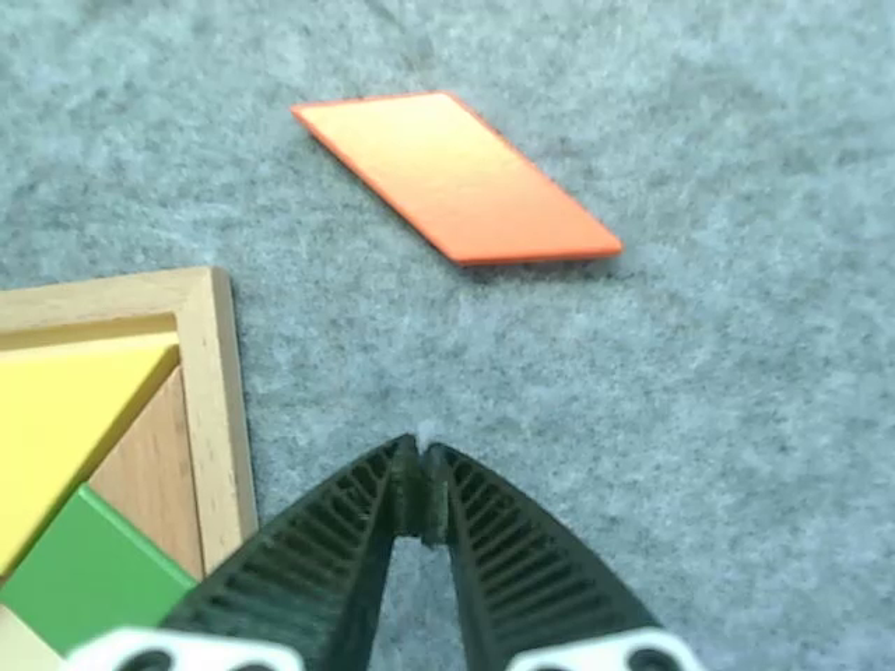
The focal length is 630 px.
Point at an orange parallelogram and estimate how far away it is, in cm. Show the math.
Position in the image: (455, 174)
Opposite edges: (414, 227), (497, 132)
Size in pixels = sqrt((497 - 414)^2 + (227 - 132)^2) = 126 px
Physical size ≈ 2.6 cm
Depth = focal length * physical size / size in pixels = 630 * 2.6 / 126 = 13.0 cm
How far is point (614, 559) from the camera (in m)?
0.139
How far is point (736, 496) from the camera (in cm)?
13.6
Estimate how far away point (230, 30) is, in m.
0.145
